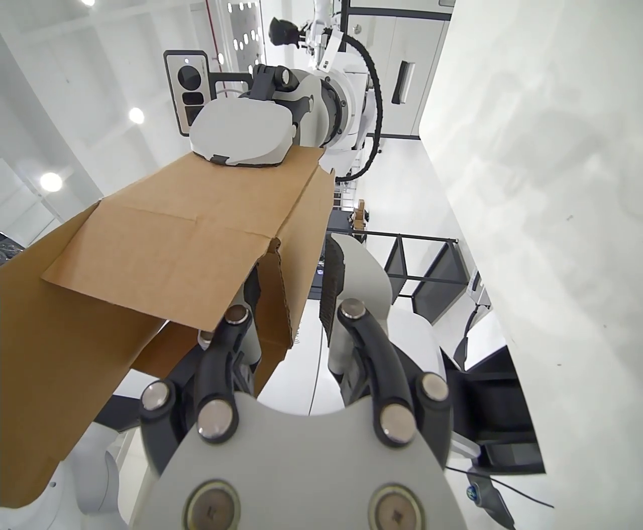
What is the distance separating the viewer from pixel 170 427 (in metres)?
0.060

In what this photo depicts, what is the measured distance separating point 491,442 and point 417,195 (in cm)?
237.6

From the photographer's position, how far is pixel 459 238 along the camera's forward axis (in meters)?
1.578

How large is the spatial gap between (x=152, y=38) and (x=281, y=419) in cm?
650.8

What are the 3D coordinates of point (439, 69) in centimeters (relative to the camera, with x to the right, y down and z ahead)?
(27.3, -40.6, 48.1)

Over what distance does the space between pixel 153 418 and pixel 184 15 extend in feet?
23.956

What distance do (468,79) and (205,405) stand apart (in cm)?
53.6

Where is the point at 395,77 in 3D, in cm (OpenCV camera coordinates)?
(27.0, -58.4, 73.7)

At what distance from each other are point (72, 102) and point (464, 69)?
5126 mm

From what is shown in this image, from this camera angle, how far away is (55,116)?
3086 millimetres

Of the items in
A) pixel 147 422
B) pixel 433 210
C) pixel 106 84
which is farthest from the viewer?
pixel 106 84

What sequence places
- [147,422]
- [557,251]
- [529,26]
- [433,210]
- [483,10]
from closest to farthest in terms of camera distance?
[147,422] → [557,251] → [529,26] → [483,10] → [433,210]

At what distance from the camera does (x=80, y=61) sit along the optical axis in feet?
10.443

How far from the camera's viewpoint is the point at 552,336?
0.199 metres

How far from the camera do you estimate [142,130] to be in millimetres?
4445

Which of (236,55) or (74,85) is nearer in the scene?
(74,85)

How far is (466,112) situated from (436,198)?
183.7 centimetres

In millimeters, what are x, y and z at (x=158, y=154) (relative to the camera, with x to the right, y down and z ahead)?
(-3130, -2165, 4866)

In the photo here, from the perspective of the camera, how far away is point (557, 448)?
0.578 feet

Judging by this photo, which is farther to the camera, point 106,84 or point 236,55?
point 236,55

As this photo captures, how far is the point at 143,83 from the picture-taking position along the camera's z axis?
421.4cm

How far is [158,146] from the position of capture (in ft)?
15.797

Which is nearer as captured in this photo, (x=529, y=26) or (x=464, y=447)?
(x=529, y=26)
